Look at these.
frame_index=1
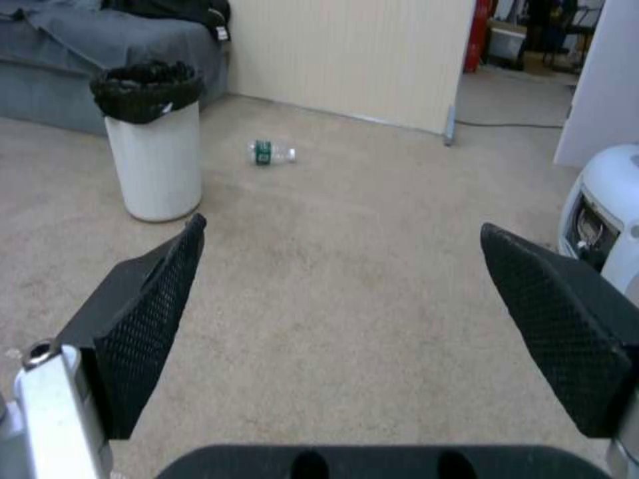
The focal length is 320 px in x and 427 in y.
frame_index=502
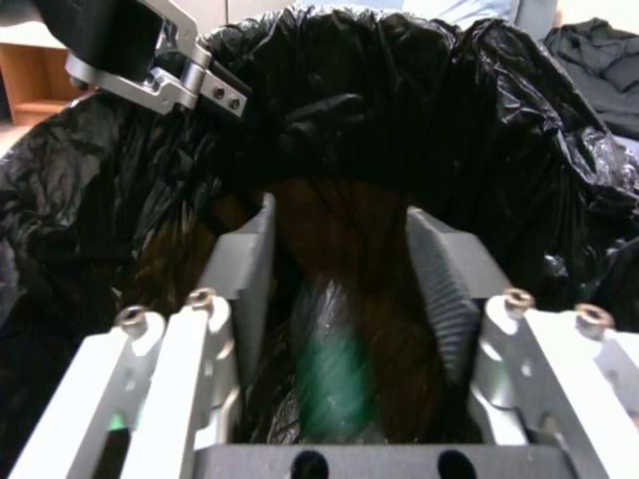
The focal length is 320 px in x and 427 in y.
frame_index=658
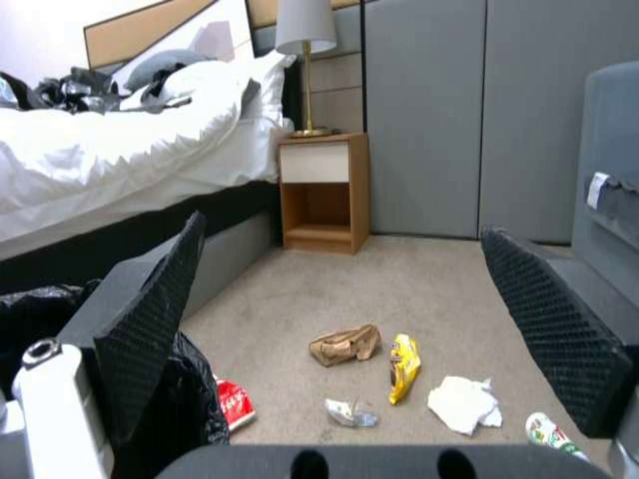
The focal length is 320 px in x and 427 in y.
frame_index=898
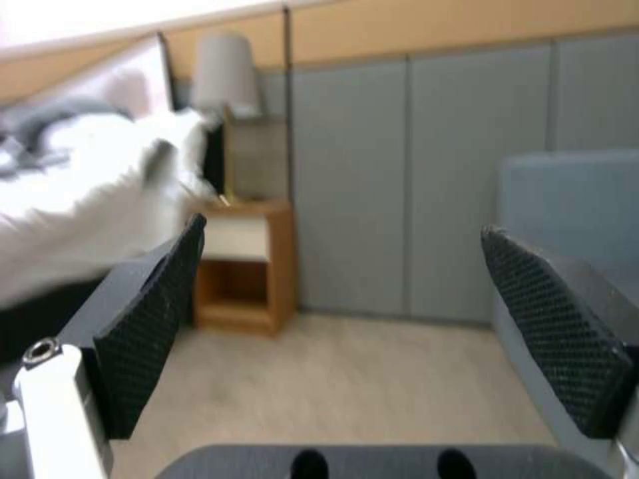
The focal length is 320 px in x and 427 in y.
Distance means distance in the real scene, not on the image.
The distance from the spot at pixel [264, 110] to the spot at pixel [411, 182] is 74 centimetres.
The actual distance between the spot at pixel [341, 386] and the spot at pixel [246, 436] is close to 34 centimetres.
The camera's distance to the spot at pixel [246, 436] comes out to 89 centimetres.
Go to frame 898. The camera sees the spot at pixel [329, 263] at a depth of 161 centimetres.
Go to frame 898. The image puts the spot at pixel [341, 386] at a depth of 109 centimetres.
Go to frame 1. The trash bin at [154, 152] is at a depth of 75 centimetres.
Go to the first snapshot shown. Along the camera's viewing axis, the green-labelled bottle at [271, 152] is 116 centimetres out.
